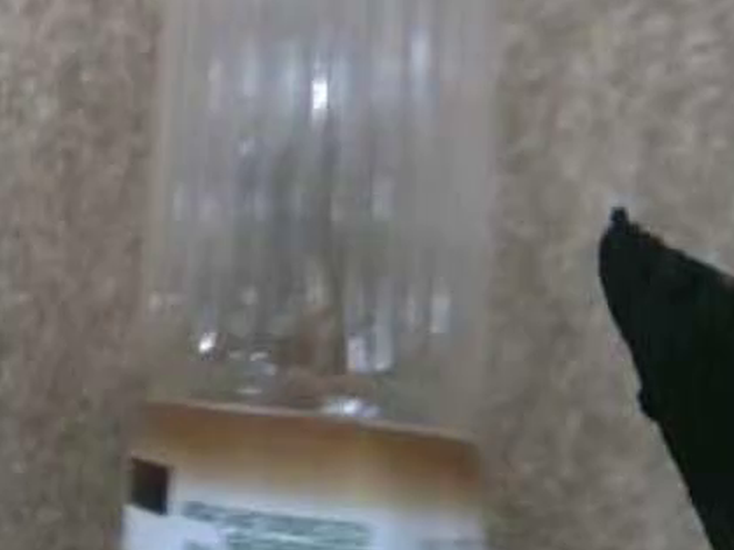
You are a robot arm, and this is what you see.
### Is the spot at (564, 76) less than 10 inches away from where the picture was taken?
Yep

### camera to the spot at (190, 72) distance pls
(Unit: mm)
Approximately 168 millimeters

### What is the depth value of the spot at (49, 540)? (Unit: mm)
Approximately 156 millimeters

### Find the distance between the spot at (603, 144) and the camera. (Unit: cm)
Approximately 17.1 centimeters

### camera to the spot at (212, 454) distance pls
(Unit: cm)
Approximately 11.0 centimeters

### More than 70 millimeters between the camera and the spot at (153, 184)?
Yep

